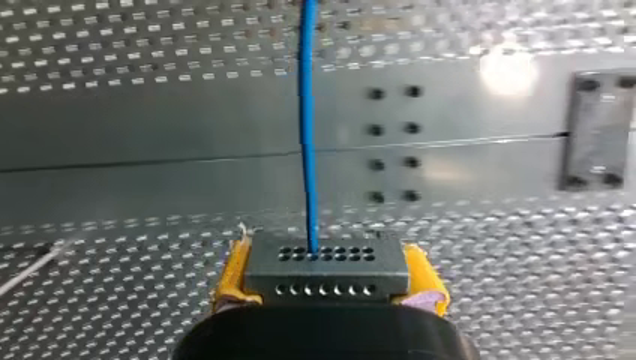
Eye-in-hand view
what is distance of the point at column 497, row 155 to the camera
The point at column 497, row 155 has a depth from the camera of 38.8 cm.
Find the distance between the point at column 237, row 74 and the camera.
The picture puts the point at column 237, row 74 at a depth of 37.6 cm.
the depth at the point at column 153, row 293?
The point at column 153, row 293 sits 44.0 cm from the camera.
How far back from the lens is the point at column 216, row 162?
From the lens, the point at column 216, row 162 is about 39.8 cm away.
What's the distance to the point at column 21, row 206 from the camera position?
From where the picture was taken, the point at column 21, row 206 is about 41.6 cm away.
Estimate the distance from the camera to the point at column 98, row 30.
The range from the camera to the point at column 98, row 30 is 36.8 cm.
